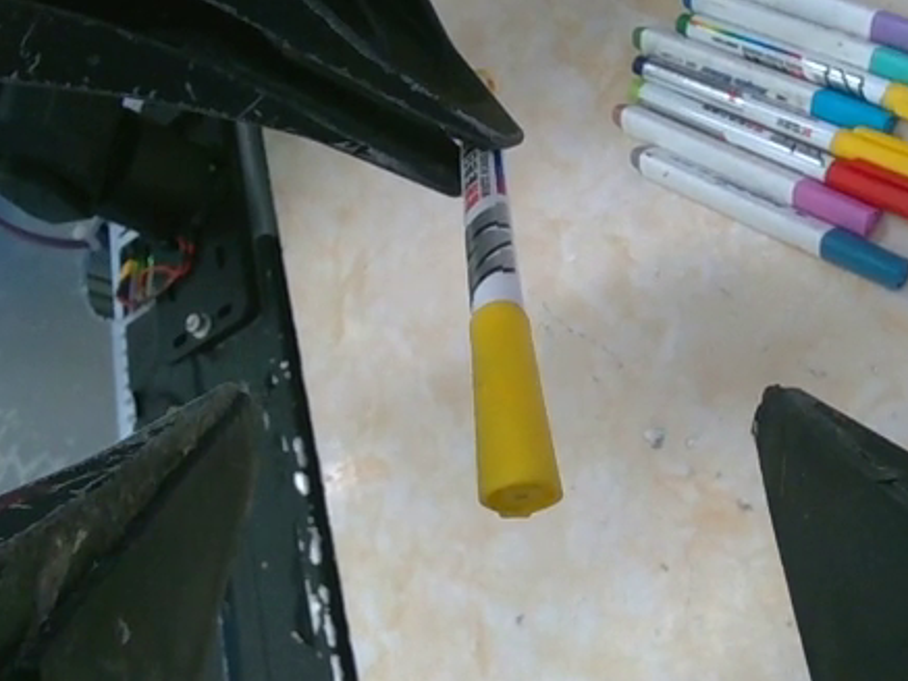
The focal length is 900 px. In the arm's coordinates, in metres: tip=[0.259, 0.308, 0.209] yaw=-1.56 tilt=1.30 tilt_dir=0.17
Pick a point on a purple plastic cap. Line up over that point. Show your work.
Purple plastic cap: pixel (900, 34)
Where the gripper would land: (512, 404)
Error right in the image: about 0.060 m
Error up in the image: about 0.171 m
Image right, in the arm's axes = (cos(yaw), sin(yaw)) = (cos(-1.56), sin(-1.56)) = (0.011, -1.000)
Image up, in the arm's axes = (-sin(yaw), cos(yaw)) = (1.000, 0.011)
Move = error right * image right + error up * image up = 0.060 * (0.011, -1.000) + 0.171 * (1.000, 0.011) = (0.172, -0.058) m
Goal = tip + move = (0.259, 0.308) + (0.172, -0.058) = (0.431, 0.250) m
Distance to move = sqrt(0.172^2 + (-0.058)^2) = 0.182 m
Lined up before moving (within 0.02 m)? 0.182 >= 0.02, so no
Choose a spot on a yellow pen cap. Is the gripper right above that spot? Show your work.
Yellow pen cap: pixel (857, 144)
Where the gripper would land: (512, 404)
Error right in the image: about 0.038 m
Error up in the image: about 0.132 m
Image right, in the arm's axes = (cos(yaw), sin(yaw)) = (cos(-1.56), sin(-1.56)) = (0.011, -1.000)
Image up, in the arm's axes = (-sin(yaw), cos(yaw)) = (1.000, 0.011)
Move = error right * image right + error up * image up = 0.038 * (0.011, -1.000) + 0.132 * (1.000, 0.011) = (0.132, -0.037) m
Goal = tip + move = (0.259, 0.308) + (0.132, -0.037) = (0.391, 0.271) m
Distance to move = sqrt(0.132^2 + (-0.037)^2) = 0.137 m
Lined up (within 0.02 m)? 0.137 >= 0.02, so no
